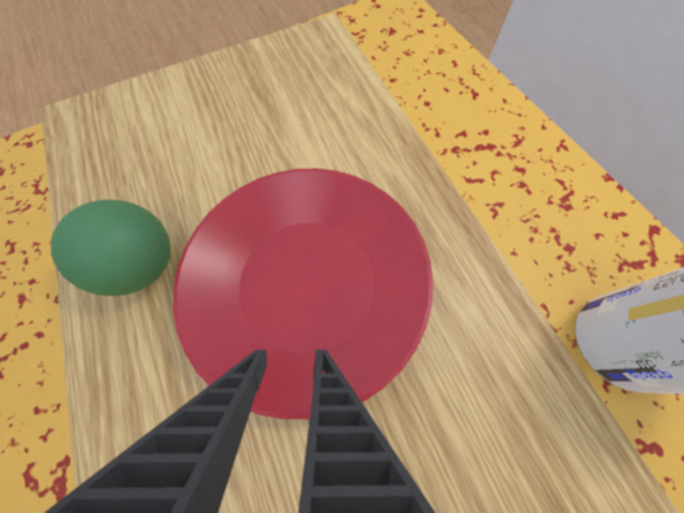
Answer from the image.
farthest of the plate at (304, 285) and the ball at (110, 247):
The plate.
depth of the spot at (335, 141):
11.7 inches.
which nearer the spot at (212, 118) or the spot at (280, 447):
The spot at (280, 447).
spatial distance the plate at (304, 285) to the ball at (110, 247):
5.0 inches.
3D dist the spot at (90, 464) to the spot at (513, 311):
12.3 inches.
lens-to-spot at (553, 464) distance:
7.7 inches.
